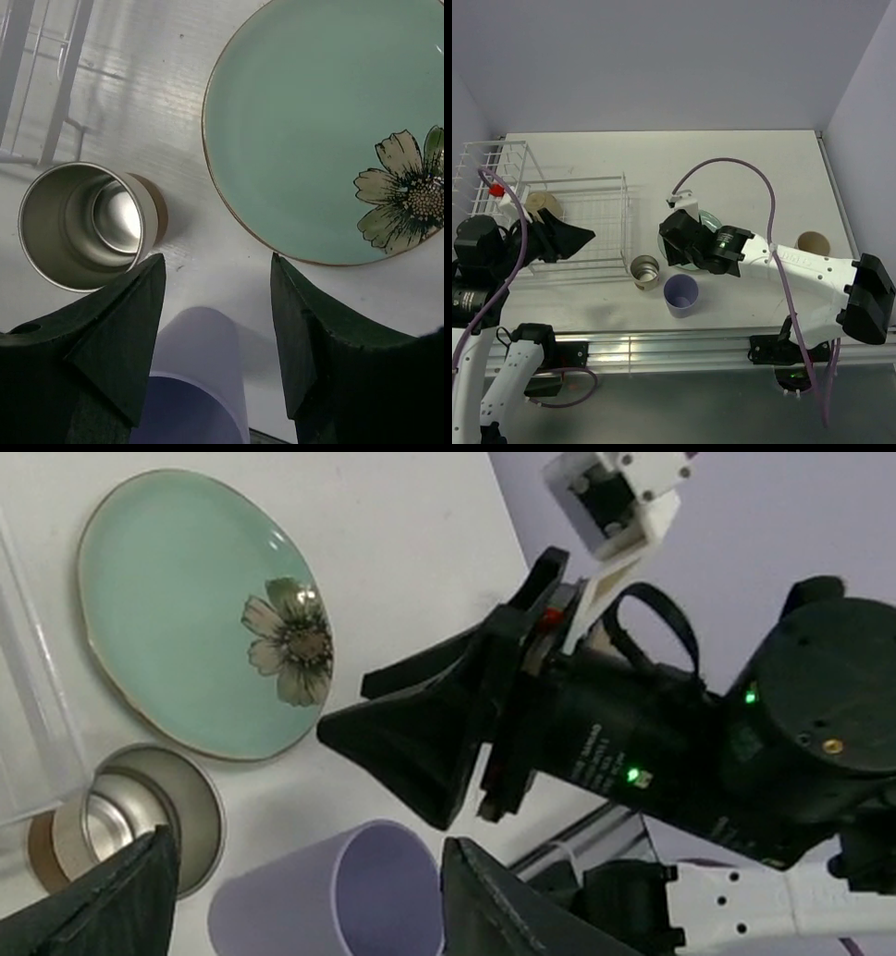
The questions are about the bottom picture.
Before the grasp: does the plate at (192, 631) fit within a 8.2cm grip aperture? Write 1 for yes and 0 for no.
0
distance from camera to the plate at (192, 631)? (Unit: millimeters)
510
